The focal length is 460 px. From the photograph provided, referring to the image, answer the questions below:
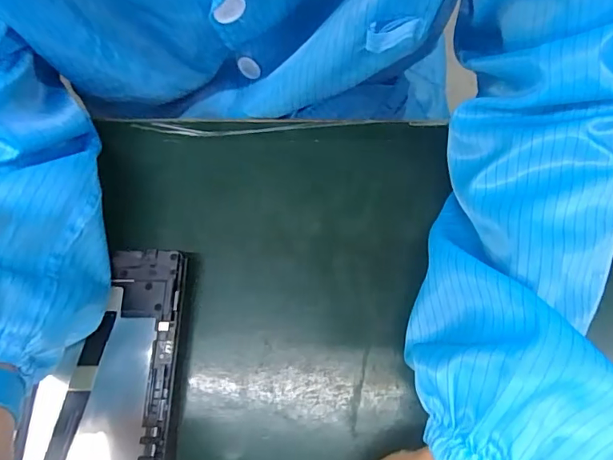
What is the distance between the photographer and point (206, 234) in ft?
1.10

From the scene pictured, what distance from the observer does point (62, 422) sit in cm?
29.7

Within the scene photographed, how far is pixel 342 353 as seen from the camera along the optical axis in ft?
0.97

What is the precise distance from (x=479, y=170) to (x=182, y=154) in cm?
21.8

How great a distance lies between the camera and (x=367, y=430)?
0.928 feet

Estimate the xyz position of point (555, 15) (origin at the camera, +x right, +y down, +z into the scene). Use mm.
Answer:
(120, -103, 208)

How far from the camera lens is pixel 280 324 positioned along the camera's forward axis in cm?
31.0

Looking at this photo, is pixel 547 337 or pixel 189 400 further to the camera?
pixel 189 400

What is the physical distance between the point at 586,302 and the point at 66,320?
10.44 inches

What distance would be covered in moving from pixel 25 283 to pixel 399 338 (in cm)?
21.1

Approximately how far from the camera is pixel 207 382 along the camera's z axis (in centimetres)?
30.5

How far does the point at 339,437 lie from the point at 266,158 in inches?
7.91

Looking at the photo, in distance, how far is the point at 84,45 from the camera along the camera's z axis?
31.4 cm

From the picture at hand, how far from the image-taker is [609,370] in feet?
0.57

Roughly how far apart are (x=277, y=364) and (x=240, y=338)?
30 millimetres

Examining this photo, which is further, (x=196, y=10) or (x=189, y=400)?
(x=189, y=400)

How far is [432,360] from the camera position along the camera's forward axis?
198 mm

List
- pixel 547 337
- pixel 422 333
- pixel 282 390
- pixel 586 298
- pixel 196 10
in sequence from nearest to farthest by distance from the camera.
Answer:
pixel 547 337
pixel 586 298
pixel 422 333
pixel 196 10
pixel 282 390

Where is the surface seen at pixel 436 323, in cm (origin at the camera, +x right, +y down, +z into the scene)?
(6.9, 4.9, 23.4)

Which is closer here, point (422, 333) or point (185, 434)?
point (422, 333)

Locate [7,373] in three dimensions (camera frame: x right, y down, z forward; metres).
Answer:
(-0.143, 0.070, 0.241)

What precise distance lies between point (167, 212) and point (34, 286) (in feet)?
0.35

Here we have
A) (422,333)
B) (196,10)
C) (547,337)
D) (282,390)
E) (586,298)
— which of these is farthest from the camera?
(282,390)
